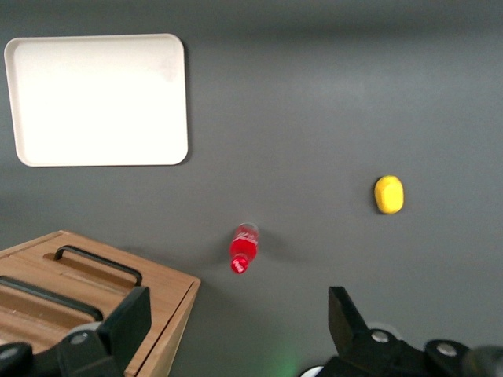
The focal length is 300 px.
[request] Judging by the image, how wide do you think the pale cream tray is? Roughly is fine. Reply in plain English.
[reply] Around 271 mm, I'd say.
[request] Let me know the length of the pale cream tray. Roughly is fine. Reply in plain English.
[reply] Probably 381 mm.
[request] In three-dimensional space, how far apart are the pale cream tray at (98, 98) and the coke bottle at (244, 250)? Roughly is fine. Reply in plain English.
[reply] Looks like 448 mm.
